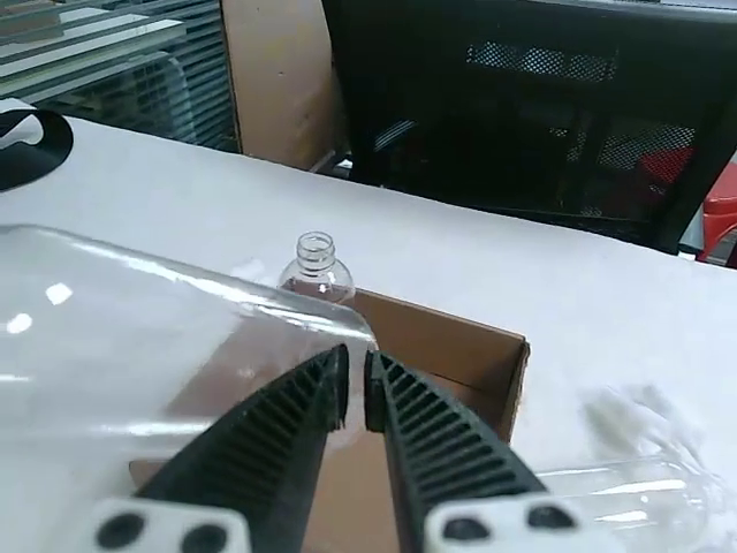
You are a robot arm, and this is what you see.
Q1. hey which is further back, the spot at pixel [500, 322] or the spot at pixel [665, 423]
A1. the spot at pixel [500, 322]

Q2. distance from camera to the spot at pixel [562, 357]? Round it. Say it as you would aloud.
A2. thirty-six centimetres

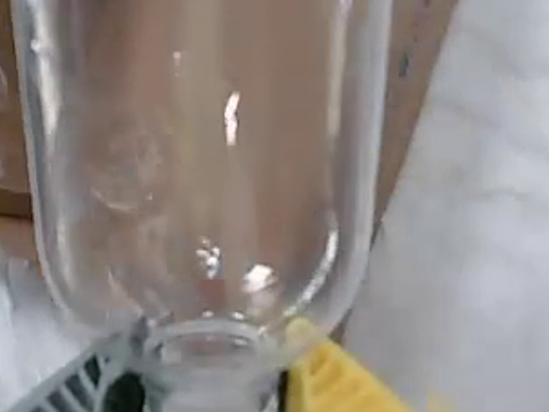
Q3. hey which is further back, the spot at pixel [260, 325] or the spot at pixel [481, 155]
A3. the spot at pixel [481, 155]

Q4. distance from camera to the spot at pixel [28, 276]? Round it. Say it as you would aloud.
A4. thirty-two centimetres

